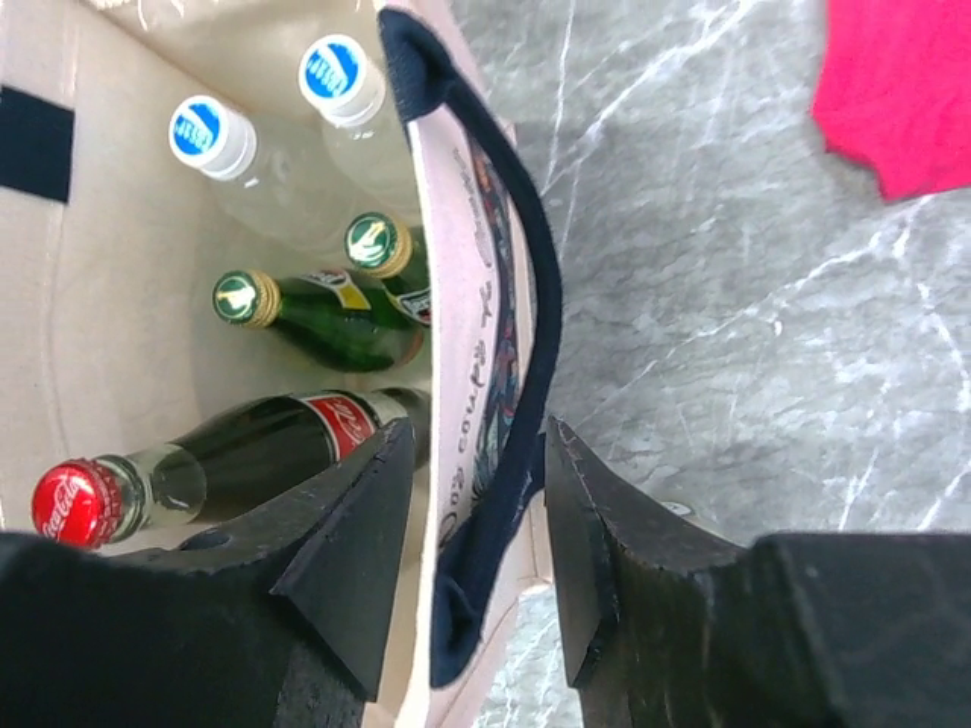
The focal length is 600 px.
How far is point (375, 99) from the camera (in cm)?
25.6
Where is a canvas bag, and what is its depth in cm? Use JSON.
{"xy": [82, 401], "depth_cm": 24.5}
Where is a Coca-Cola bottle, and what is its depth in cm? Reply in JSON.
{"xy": [270, 443], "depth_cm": 25.8}
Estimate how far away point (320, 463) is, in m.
0.275
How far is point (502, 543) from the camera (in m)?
0.235
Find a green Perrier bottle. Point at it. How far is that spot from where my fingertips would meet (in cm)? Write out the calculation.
Where the fingertips would meet: pixel (475, 435), depth ≈ 14.9 cm
Green Perrier bottle: pixel (336, 311), depth ≈ 33.0 cm
Forward = object depth − fingertip depth = 33.0 − 14.9 = 18.1 cm
Right of the fingertips ≈ -8.4 cm
Down from the fingertips ≈ -4.6 cm
Total distance = √(forward² + right² + down²) = √(18.1² + (-8.4)² + (-4.6)²) = 20.5 cm
